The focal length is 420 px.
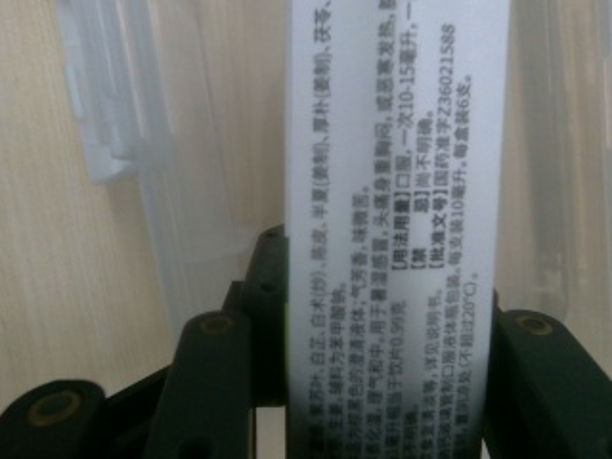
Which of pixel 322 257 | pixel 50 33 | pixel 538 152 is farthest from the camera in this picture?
pixel 538 152

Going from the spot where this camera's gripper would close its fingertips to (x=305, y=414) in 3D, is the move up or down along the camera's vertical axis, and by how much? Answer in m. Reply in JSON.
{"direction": "down", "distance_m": 0.024}

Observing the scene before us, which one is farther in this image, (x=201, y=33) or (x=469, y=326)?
(x=201, y=33)

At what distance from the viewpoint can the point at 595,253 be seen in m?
0.232

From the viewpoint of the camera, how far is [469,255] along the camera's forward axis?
6.4 cm

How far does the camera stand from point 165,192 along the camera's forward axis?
0.212 metres

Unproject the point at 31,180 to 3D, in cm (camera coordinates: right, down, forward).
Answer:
(-13.7, -2.4, 20.7)

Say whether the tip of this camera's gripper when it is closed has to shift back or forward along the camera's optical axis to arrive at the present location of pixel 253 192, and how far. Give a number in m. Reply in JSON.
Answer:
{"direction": "forward", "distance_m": 0.102}

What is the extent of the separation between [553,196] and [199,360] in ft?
0.739

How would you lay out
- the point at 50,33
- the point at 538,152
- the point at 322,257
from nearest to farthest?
the point at 322,257, the point at 50,33, the point at 538,152

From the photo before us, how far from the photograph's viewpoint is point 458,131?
6.0 centimetres

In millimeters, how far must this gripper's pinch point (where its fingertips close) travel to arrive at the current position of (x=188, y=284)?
131

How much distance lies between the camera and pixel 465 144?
0.199 feet

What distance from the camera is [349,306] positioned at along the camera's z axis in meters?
0.064

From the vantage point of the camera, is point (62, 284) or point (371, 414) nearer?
point (371, 414)

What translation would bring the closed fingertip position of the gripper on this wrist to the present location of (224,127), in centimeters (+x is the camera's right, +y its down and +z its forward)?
(-5.1, -5.8, 9.7)

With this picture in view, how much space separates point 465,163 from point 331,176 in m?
0.020

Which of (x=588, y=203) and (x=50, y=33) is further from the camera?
(x=588, y=203)

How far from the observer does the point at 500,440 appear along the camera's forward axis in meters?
0.068

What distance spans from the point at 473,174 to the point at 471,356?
29 millimetres

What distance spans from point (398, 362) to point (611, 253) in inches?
9.08

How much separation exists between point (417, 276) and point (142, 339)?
19.7 centimetres

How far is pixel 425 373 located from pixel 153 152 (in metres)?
0.182

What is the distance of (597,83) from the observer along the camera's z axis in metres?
0.217

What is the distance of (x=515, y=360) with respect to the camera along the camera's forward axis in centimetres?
6.4

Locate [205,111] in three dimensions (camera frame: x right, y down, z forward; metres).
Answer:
(-0.050, -0.059, 0.207)

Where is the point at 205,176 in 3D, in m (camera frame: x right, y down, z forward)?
(-0.051, -0.027, 0.212)
